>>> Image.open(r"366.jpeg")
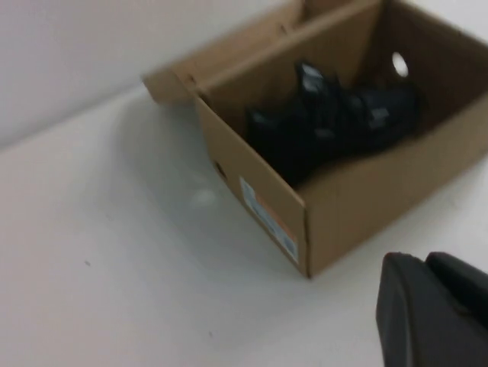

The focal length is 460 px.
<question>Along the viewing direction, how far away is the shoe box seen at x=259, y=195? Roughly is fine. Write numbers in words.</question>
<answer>five hundred eighteen millimetres</answer>
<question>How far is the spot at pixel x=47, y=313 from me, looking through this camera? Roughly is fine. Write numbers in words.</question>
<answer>five hundred thirty-two millimetres</answer>
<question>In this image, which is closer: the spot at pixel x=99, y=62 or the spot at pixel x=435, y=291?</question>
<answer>the spot at pixel x=435, y=291</answer>
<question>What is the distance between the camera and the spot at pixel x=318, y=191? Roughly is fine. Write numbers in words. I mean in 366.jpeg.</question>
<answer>five hundred ninety-one millimetres</answer>
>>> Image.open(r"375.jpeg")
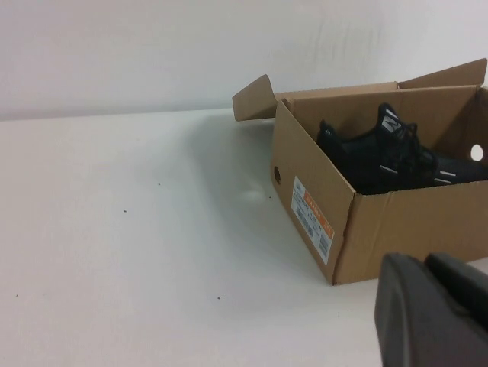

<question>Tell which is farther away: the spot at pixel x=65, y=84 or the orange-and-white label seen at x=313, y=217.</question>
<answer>the spot at pixel x=65, y=84</answer>
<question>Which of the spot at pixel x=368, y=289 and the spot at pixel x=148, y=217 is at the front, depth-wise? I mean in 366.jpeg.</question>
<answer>the spot at pixel x=368, y=289</answer>
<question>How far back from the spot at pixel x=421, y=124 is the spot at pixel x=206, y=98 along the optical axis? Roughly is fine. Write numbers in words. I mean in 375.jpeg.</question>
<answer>one hundred fifty-three millimetres</answer>
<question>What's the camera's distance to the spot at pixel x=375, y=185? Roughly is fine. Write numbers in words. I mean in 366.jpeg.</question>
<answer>four hundred sixty-five millimetres</answer>
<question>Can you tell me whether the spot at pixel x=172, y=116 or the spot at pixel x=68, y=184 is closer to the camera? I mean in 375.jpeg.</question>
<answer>the spot at pixel x=68, y=184</answer>
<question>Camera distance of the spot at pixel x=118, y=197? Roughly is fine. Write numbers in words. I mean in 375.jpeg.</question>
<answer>six hundred three millimetres</answer>
